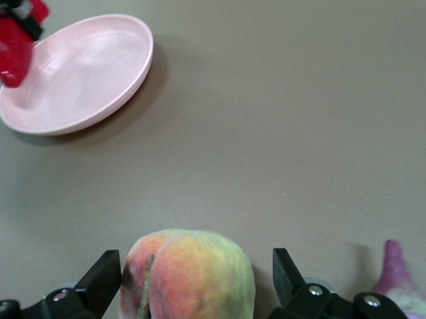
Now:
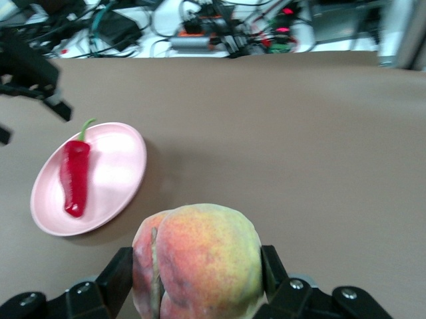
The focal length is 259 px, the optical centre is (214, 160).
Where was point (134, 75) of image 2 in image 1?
out of view
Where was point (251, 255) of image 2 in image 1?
moved
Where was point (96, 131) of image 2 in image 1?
[95, 24]
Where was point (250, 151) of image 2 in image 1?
[296, 60]
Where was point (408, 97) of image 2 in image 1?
out of view
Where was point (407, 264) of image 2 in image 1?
out of view
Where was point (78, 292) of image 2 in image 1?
on the gripper
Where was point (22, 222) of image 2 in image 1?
out of view
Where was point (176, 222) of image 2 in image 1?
moved
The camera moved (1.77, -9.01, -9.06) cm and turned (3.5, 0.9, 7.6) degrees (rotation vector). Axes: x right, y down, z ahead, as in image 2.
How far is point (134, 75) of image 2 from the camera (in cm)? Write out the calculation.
In image 1: out of view, so can't triangulate
Depth ≈ 55.9 cm
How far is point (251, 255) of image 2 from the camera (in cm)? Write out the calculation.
In image 1: it moved, so can't triangulate
Depth ≈ 13.0 cm
